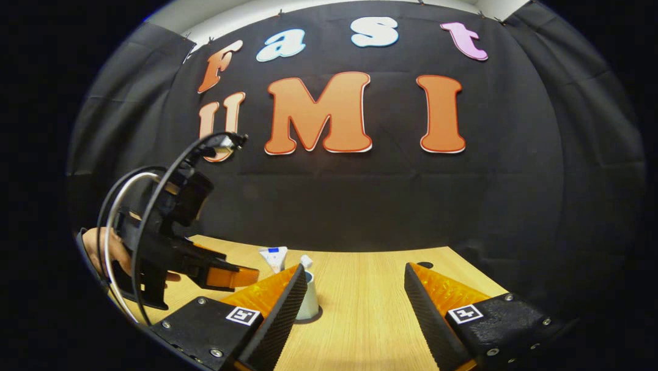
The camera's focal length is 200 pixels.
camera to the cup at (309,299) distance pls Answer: 28.1 cm.
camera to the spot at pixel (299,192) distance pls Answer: 61.9 cm.
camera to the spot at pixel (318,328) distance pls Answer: 24.6 cm.
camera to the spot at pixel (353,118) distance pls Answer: 55.0 cm.
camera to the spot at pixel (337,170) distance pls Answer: 58.1 cm.
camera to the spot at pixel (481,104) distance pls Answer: 42.8 cm.
